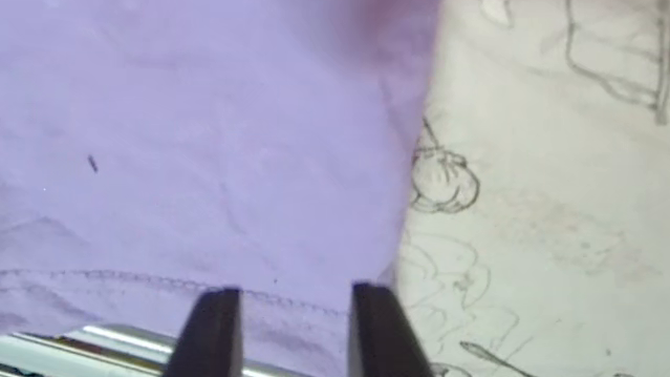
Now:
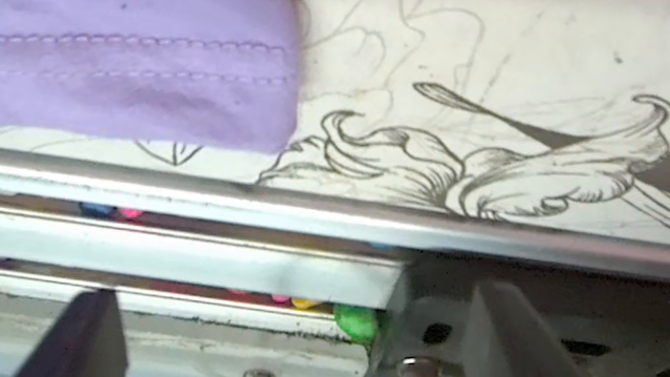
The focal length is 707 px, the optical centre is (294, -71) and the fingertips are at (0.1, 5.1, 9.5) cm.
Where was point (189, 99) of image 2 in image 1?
[306, 343]
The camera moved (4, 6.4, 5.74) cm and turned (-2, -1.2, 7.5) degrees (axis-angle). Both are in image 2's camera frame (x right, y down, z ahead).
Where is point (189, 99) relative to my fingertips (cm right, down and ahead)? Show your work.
Match in image 1: (306, 343)
Lens distortion: small, but non-square pixels can throw off triangulation
Estimated depth ≈ 13.5 cm
Right of the camera ≈ -2.0 cm
Down from the camera ≈ 3.0 cm
Offset = (right, down, depth) - fingertips = (-2.0, 3.0, 13.5) - (0.1, 5.1, 9.5) = (-2.1, -2.1, 4.0) cm
Between the fingers? no
